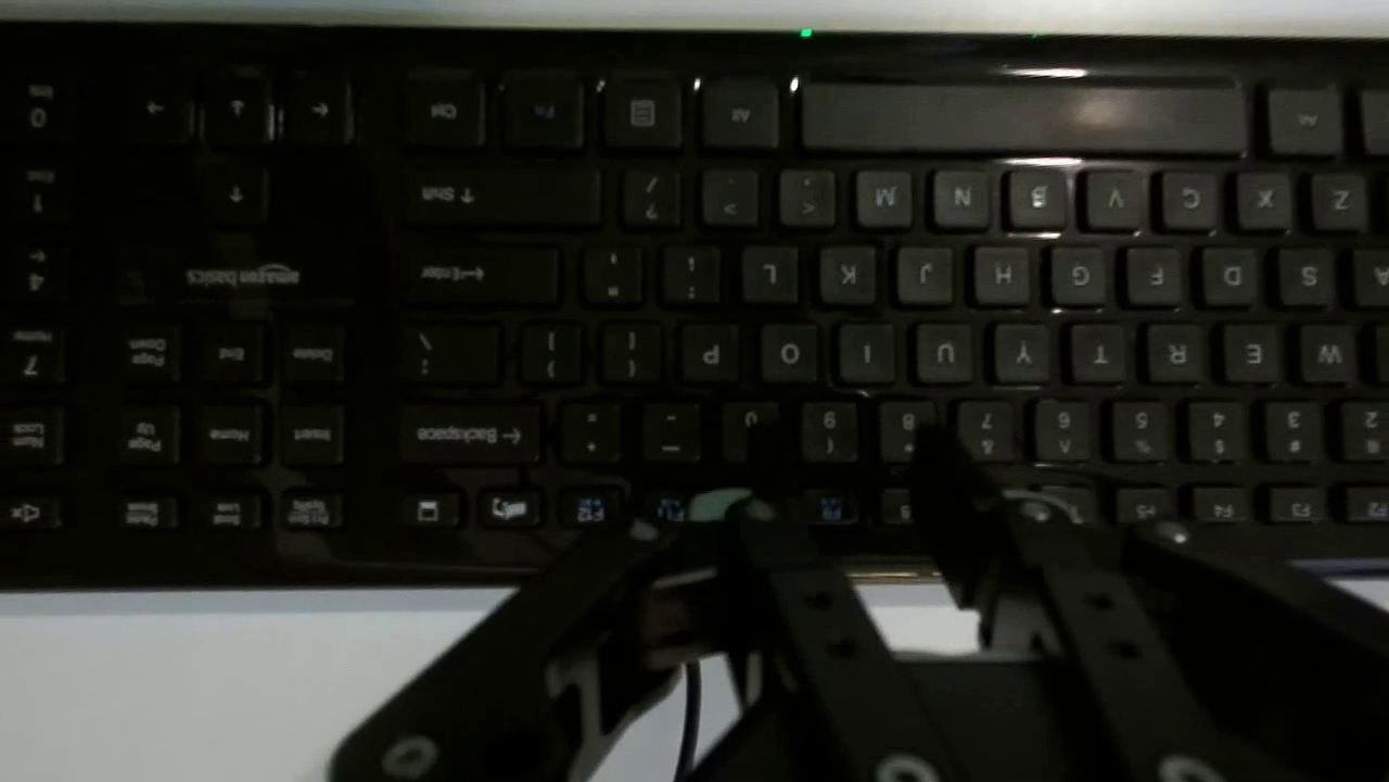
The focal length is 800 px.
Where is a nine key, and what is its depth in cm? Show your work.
Position in the image: (830, 431)
Endpoints: (829, 402), (829, 463)
Size in pixels = 463 - 402 = 61 px
Actual size ≈ 1.5 cm
Depth = focal length × actual size / size in pixels = 800 × 1.5 / 61 = 19.7 cm
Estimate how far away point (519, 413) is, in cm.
18.8
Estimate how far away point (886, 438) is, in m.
0.191
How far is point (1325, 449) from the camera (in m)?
0.195
